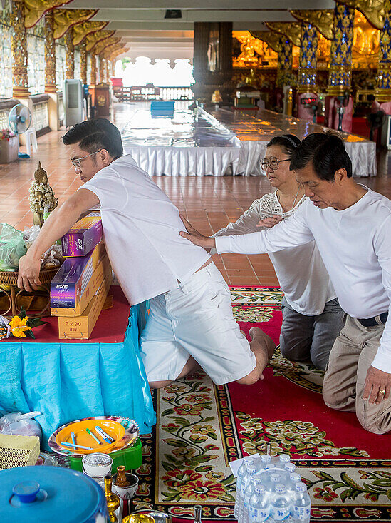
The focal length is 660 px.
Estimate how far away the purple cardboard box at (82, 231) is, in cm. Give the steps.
Edge pixels: (100, 214), (62, 255)
Physical size ~ 21.2 cm
Apparent size = sqrt((100 - 62)**2 + (255 - 214)**2) = 56 px
Distance from the camera = focal length * physical size / apparent size = 660 * 21.2 / 56 = 249.9 cm
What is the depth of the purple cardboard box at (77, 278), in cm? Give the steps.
Edge pixels: (102, 240), (54, 315)
Physical size ~ 32.6 cm
Apparent size = sqrt((102 - 54)**2 + (315 - 240)**2) = 89 px
Distance from the camera = focal length * physical size / apparent size = 660 * 32.6 / 89 = 241.8 cm
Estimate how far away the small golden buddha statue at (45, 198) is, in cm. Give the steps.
Edge pixels: (39, 162), (41, 227)
Physical size ~ 30.1 cm
Apparent size = sqrt((41 - 39)**2 + (227 - 162)**2) = 65 px
Distance from the camera = focal length * physical size / apparent size = 660 * 30.1 / 65 = 305.6 cm
